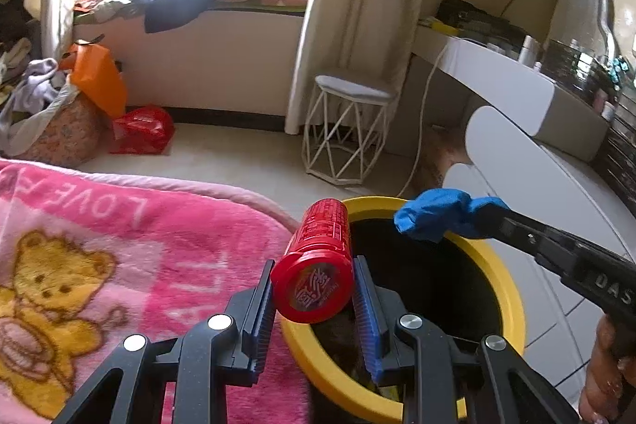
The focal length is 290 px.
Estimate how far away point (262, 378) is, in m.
0.195
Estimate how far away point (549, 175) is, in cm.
42.1
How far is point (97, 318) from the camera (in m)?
0.187
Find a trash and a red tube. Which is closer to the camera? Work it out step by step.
Trash: pixel (145, 131), depth ≈ 117.4 cm
Red tube: pixel (312, 279), depth ≈ 9.9 cm
Depths: 9.9 < 117.4
Closer: red tube
